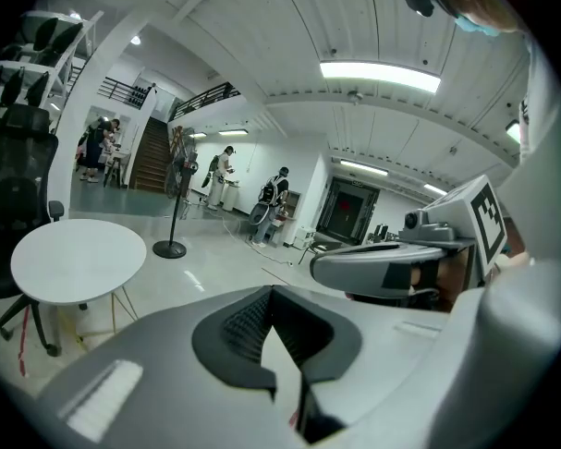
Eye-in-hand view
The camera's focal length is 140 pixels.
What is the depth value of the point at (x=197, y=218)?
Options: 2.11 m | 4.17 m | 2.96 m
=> 2.11 m
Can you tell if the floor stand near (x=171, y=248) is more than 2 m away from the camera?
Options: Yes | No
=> No
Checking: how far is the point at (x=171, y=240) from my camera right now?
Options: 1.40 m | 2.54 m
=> 1.40 m
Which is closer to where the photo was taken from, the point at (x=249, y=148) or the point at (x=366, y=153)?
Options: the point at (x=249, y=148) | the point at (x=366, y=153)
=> the point at (x=366, y=153)
